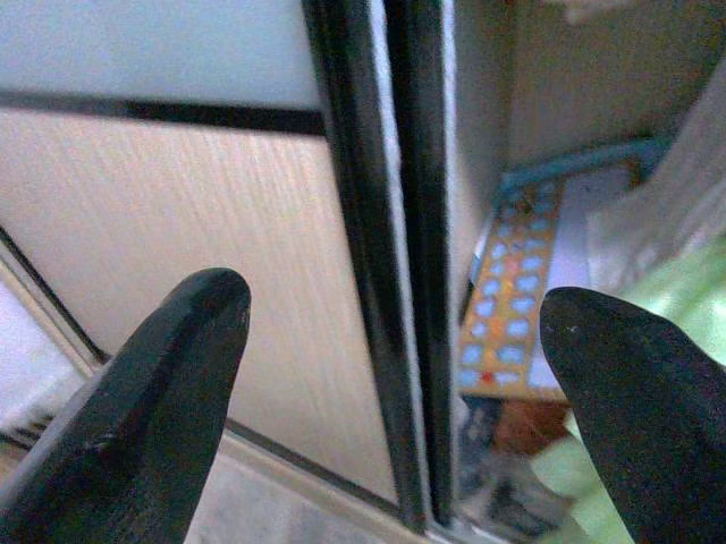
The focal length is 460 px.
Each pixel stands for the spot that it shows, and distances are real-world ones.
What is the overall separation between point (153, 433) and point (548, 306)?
80mm

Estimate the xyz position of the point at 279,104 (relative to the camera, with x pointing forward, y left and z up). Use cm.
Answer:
(32.3, 6.2, 12.0)

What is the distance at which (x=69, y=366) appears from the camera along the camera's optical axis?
3.481 feet

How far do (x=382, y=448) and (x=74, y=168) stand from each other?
0.501m

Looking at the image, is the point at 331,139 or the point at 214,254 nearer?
the point at 331,139

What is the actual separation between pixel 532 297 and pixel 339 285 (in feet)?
1.040

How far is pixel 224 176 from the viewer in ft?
1.303

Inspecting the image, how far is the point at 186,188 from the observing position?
1.435 feet

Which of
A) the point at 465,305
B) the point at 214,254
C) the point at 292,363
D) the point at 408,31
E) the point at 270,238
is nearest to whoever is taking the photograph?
the point at 408,31

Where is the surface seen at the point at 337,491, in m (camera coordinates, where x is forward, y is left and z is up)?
(0.752, 0.050, -0.356)

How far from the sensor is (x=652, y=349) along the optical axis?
69 millimetres

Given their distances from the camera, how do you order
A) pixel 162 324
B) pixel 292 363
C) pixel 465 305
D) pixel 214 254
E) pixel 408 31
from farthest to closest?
pixel 465 305 → pixel 292 363 → pixel 214 254 → pixel 408 31 → pixel 162 324

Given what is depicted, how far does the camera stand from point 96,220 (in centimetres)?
58.6

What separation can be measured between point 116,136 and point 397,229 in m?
0.304

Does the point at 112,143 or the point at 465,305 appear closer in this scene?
the point at 112,143

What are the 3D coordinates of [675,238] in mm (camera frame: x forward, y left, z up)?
(466, -314, 37)

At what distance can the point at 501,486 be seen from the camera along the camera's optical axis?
2.181 ft

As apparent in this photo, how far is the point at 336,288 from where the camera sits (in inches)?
16.34

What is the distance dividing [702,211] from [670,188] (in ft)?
0.308

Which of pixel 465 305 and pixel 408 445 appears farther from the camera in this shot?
pixel 465 305

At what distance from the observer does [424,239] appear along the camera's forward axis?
0.363m

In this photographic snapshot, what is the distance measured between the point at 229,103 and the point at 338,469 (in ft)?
1.874

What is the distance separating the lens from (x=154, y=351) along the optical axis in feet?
0.217
